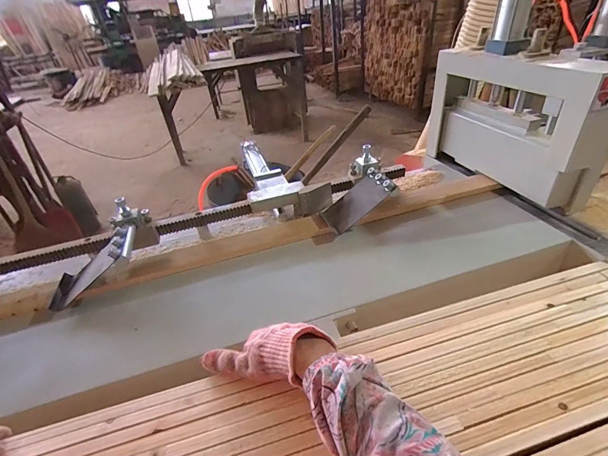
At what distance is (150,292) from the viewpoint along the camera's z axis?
62.3 centimetres

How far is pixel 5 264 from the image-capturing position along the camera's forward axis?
689 millimetres

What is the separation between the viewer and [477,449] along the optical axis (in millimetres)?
309

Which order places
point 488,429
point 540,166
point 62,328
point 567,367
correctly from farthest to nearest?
1. point 540,166
2. point 62,328
3. point 567,367
4. point 488,429

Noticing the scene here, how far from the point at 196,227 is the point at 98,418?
0.390m

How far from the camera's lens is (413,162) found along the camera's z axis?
1063 mm

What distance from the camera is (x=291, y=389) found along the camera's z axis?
14.72 inches

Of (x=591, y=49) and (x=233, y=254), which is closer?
(x=233, y=254)

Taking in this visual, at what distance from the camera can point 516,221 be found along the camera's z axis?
2.215ft

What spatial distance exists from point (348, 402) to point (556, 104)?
628 mm

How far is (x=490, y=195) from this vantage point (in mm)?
745

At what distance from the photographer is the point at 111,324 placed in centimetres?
56.8

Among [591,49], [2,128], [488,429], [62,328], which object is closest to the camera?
[488,429]

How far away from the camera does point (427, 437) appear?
10.58 inches

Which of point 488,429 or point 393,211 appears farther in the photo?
point 393,211

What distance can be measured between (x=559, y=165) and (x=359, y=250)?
1.283ft

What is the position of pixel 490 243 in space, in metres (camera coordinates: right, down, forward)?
(0.362, 0.029, 0.643)

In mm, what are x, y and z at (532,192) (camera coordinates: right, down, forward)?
(469, -72, 678)

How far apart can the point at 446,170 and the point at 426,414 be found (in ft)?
2.183

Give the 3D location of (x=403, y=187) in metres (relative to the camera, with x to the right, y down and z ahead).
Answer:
(0.245, -0.101, 0.814)

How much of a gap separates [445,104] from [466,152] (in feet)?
0.435

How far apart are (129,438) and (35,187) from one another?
1760 millimetres

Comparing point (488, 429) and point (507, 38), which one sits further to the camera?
point (507, 38)
